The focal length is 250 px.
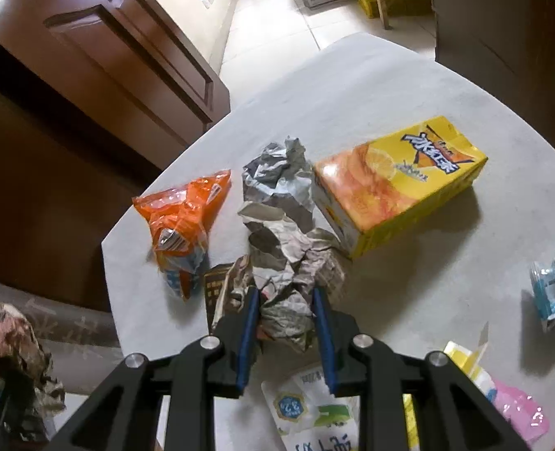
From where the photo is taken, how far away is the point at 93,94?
33.1 cm

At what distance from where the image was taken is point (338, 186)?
0.467 feet

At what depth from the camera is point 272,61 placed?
3.785 ft

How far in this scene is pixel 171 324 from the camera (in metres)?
0.240

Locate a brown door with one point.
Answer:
(103,55)

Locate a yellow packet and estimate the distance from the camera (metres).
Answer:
[469,363], 0.124 metres

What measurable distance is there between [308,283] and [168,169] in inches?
11.47

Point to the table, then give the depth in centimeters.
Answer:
[412, 88], 22.8 centimeters

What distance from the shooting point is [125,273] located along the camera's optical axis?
29.8cm

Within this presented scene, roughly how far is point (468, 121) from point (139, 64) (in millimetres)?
713

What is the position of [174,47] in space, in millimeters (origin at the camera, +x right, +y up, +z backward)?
(-389, 658, -710)

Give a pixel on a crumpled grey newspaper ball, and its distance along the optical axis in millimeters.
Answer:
[284,236], 146 millimeters

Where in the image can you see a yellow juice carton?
(399,182)

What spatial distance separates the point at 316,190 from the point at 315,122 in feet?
0.434

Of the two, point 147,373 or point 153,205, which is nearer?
point 147,373

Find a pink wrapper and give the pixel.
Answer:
(519, 408)

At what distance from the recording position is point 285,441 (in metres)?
0.125

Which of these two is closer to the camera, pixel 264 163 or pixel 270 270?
pixel 270 270

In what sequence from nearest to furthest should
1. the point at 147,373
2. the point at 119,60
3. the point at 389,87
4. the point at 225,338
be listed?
the point at 147,373 < the point at 225,338 < the point at 389,87 < the point at 119,60

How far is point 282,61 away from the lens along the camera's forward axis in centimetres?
112.0

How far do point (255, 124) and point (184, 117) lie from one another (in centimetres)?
48.3

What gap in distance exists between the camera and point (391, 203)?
0.132 metres

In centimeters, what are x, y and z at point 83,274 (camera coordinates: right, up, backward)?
(-30.6, -7.4, -30.8)
